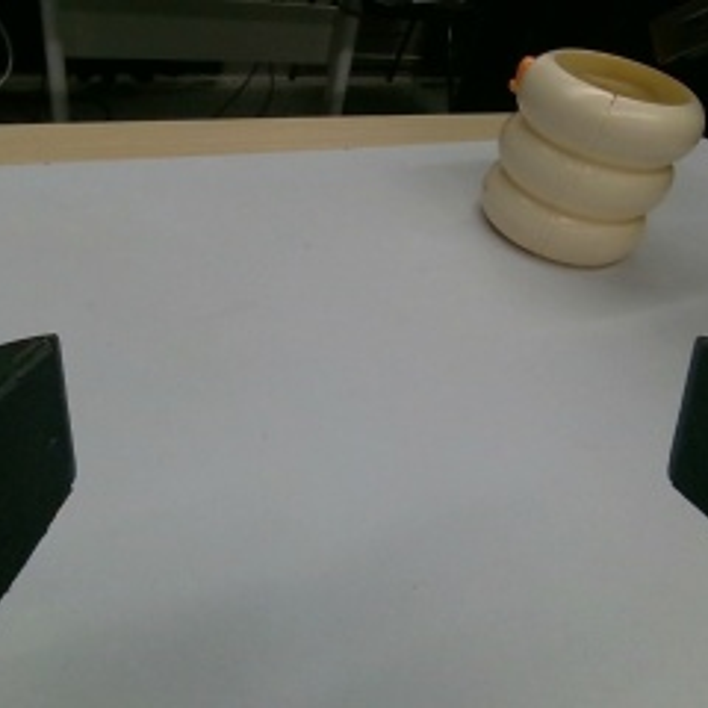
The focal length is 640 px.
As a diptych made by cutting this image in two, which panel omits the cream holder at pixel (603,128), left or right? left
Measuring sideways from the cream holder at pixel (603,128), which edge of the frame, right or left, could a ruler reach only in the longest distance? left
